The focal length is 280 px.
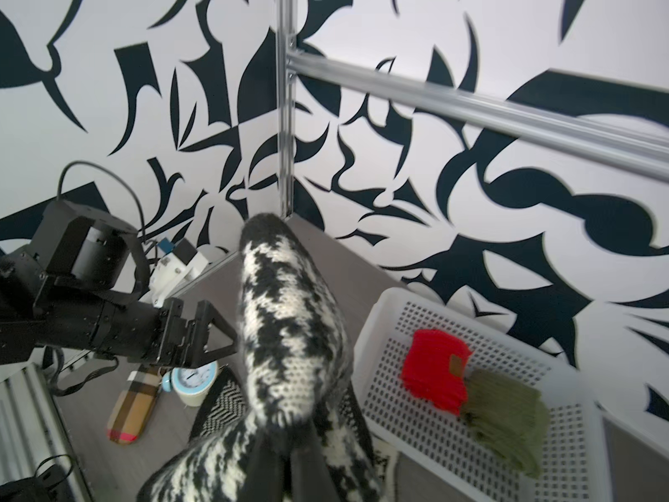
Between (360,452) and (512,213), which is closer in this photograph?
(360,452)

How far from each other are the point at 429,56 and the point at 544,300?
1.557 feet

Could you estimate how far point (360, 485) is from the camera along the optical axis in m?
0.061

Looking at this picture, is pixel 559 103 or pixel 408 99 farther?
pixel 408 99

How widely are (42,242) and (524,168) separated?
63.7 cm

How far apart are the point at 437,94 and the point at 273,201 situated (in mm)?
514

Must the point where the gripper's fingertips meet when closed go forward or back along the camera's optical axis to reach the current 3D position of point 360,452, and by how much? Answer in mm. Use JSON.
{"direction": "back", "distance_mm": 22}

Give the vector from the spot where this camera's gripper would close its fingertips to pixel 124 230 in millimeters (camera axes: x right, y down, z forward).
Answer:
(-183, -69, 143)

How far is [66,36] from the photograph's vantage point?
35.4 centimetres

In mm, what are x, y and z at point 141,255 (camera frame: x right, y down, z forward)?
(-189, 4, 252)

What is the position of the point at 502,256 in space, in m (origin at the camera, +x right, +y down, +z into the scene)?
(0.325, 0.010, 0.605)

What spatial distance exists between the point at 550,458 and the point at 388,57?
26.14 inches

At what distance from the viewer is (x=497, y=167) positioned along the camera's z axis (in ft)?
1.717

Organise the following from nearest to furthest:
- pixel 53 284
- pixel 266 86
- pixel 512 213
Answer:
pixel 53 284
pixel 512 213
pixel 266 86

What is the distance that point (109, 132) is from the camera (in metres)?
0.441

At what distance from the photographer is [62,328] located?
216mm

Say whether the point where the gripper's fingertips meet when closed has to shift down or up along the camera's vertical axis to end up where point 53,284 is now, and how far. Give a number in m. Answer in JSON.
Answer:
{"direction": "up", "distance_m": 0.025}

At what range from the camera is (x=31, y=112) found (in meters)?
0.357

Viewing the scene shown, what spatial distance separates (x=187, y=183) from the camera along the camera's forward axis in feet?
1.969

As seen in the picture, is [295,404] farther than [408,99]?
No

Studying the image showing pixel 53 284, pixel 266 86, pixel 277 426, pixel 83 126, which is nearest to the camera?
pixel 277 426

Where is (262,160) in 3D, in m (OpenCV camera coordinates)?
(-0.198, -0.227, 0.743)

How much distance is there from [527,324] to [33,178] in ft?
3.088

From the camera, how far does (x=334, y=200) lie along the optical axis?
779mm

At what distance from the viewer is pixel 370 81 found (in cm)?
54.3

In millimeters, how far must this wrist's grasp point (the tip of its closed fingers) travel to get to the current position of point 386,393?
513

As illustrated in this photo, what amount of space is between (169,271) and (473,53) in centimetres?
53.4
